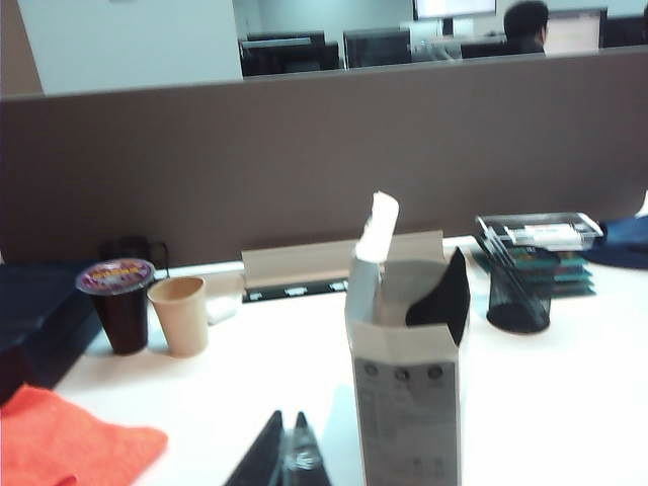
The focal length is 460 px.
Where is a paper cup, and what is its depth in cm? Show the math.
Position in the image: (176, 299)
Edge pixels: (176, 278), (180, 355)
Size in pixels = sqrt((180 - 176)^2 + (355 - 278)^2) = 77 px
Physical size: about 10.5 cm
Depth = focal length * physical size / size in pixels = 460 * 10.5 / 77 = 62.7 cm
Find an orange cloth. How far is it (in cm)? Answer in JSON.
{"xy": [55, 444], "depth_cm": 48.1}
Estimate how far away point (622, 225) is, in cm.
80.1
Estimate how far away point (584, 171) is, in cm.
86.8
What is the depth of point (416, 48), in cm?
371.5
